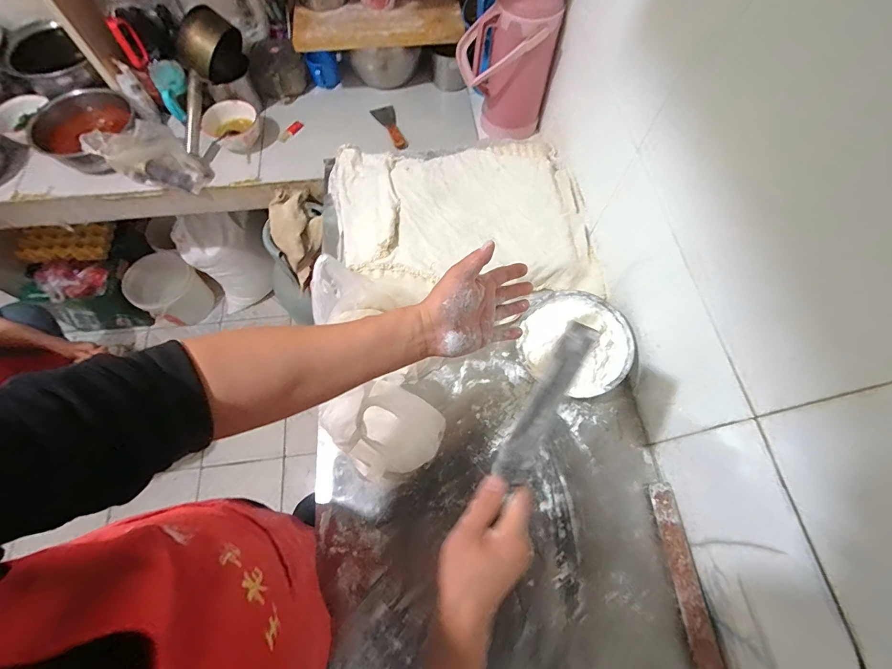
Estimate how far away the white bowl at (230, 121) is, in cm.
99.6
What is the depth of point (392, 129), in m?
1.055
